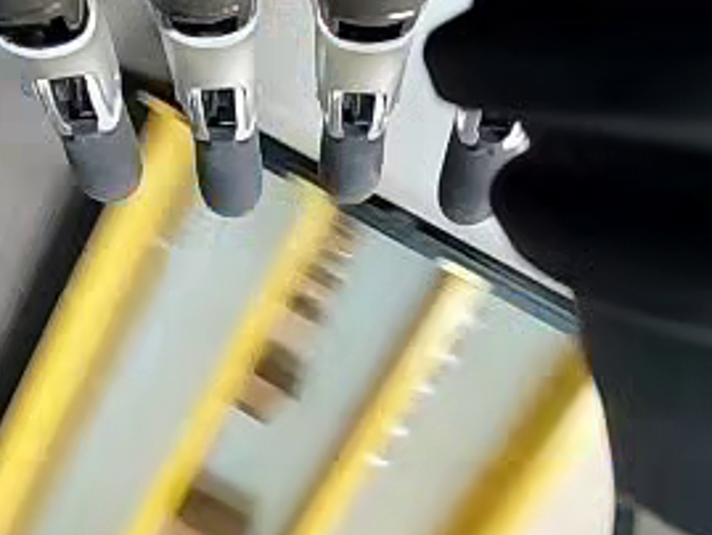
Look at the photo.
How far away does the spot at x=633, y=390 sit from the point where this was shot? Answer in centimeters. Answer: Roughly 7 cm.
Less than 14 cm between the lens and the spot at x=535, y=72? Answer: yes
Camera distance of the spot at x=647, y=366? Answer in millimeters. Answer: Depth: 64 mm.
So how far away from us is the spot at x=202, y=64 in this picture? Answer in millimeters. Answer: Around 163 mm.
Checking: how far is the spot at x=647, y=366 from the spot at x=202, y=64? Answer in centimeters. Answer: Estimated: 12 cm.
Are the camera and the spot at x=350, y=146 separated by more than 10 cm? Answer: yes
